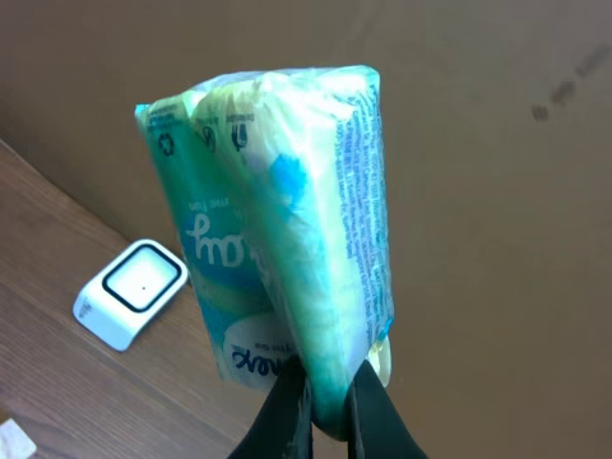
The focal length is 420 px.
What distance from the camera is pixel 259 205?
72 millimetres

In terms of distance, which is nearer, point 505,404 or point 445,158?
point 445,158

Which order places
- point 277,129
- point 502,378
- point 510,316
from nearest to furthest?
point 277,129 < point 510,316 < point 502,378

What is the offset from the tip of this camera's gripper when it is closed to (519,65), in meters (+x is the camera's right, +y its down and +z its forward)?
(0.186, -0.183, 0.263)

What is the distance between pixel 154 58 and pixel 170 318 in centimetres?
36.1

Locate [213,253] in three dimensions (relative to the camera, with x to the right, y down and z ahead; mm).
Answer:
(-20, 5, 91)

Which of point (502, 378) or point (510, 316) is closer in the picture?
point (510, 316)

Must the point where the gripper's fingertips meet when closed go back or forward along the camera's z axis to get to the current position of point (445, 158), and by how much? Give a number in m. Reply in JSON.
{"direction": "forward", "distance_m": 0.327}

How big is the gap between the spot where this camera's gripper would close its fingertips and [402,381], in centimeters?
56.3

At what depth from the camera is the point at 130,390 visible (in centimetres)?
54.7

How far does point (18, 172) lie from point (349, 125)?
2.525ft

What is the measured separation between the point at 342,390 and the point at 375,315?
18 mm

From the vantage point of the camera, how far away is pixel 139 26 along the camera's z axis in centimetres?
50.1

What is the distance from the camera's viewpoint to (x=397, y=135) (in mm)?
432

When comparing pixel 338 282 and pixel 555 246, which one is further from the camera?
pixel 555 246

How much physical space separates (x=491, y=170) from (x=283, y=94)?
1.287 feet

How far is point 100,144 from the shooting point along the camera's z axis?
630 millimetres

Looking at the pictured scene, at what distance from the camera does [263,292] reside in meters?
0.090

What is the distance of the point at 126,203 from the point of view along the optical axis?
0.668 meters

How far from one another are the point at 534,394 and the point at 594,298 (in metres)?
0.169

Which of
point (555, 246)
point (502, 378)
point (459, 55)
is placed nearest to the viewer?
point (459, 55)

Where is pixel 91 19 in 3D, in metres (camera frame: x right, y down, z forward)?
(-0.262, -0.258, 0.526)

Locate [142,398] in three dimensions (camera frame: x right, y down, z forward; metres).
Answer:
(-0.208, 0.216, 0.546)

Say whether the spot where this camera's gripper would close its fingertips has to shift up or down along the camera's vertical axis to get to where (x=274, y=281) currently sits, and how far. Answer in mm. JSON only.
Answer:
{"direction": "up", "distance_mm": 25}

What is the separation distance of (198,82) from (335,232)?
488 mm

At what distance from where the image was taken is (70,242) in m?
0.647

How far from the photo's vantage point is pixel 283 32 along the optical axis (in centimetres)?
43.6
